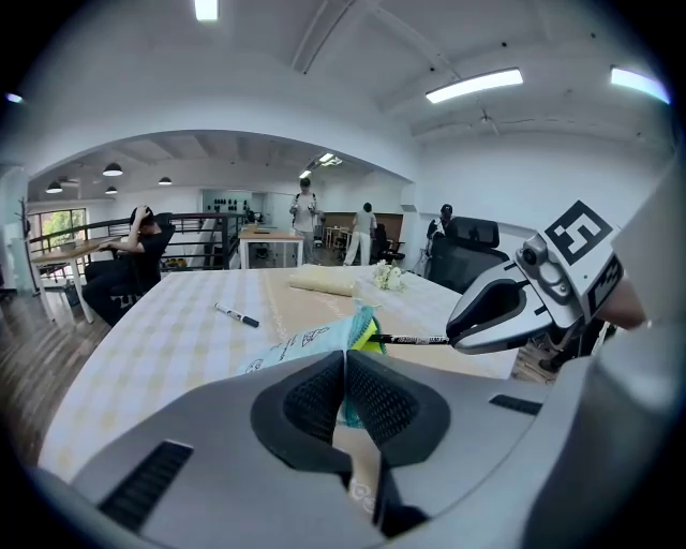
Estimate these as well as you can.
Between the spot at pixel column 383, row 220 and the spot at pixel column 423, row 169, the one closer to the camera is the spot at pixel column 423, row 169.
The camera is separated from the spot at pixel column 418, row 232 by 346 cm.
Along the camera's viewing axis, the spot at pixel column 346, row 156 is 249 cm out.
